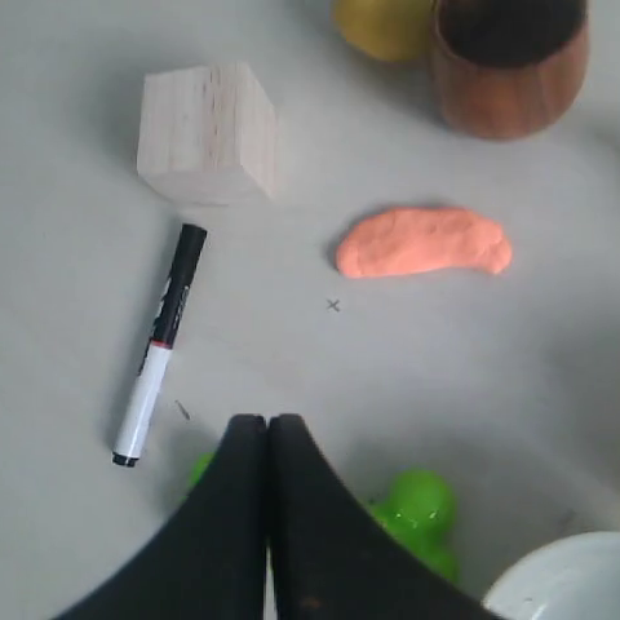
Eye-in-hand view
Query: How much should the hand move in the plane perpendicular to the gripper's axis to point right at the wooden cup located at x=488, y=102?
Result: right 4.2 inches, up 1.9 inches
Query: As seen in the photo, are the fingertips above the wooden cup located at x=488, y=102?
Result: no
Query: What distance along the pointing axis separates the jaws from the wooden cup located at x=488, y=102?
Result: roughly 8.0 inches
